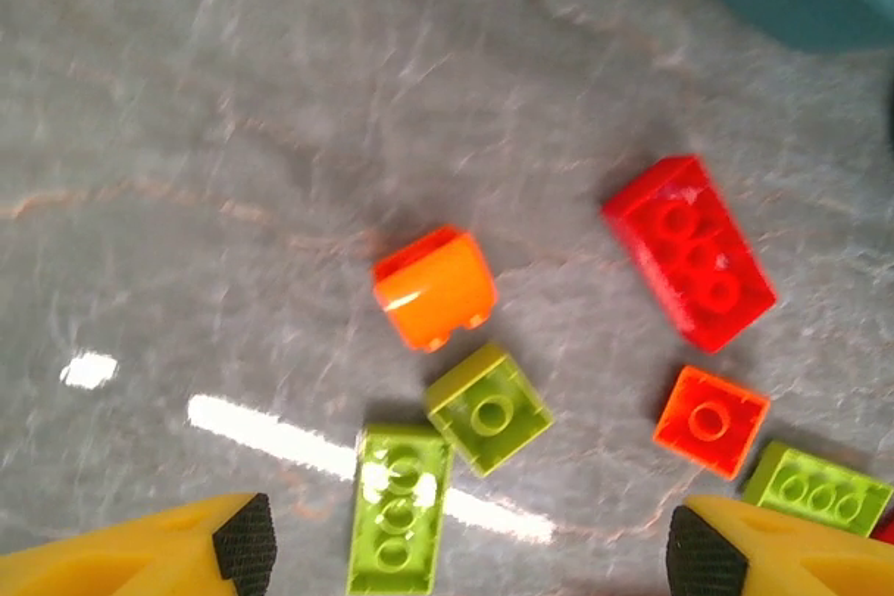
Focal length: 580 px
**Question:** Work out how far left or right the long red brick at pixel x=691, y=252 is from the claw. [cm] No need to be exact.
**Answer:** Right: 8 cm

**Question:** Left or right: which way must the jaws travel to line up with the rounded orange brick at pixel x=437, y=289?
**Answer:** Left

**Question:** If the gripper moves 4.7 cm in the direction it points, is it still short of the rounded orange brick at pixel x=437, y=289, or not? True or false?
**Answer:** True

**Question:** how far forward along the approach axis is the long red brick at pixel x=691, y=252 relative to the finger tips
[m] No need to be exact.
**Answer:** Approximately 0.12 m

